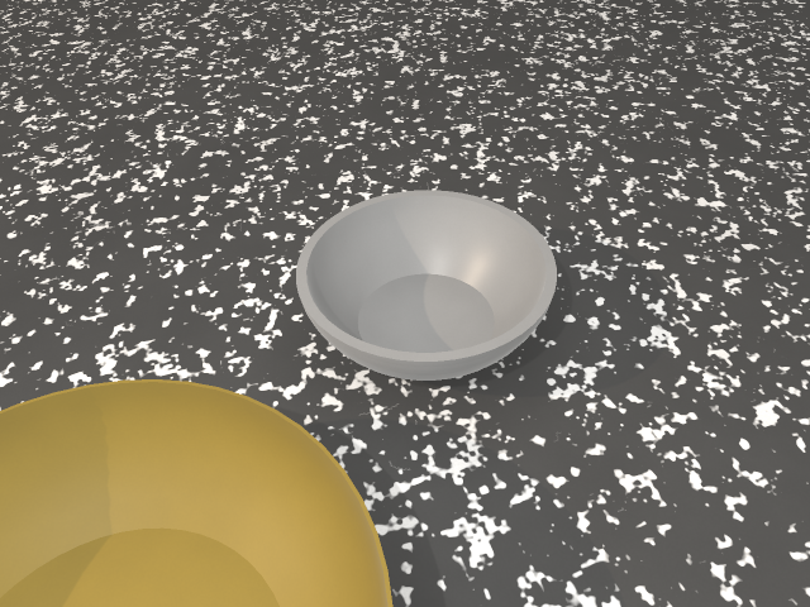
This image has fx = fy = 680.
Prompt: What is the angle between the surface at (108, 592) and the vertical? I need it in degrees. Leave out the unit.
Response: 90

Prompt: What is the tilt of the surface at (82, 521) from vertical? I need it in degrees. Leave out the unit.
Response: 57

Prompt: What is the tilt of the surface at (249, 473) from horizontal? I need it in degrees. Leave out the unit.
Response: 48

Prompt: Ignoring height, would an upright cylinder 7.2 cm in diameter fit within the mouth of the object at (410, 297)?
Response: yes

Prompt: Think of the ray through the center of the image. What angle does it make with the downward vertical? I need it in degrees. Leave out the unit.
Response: 46

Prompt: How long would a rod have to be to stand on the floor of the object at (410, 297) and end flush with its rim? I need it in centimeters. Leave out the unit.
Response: 3.3

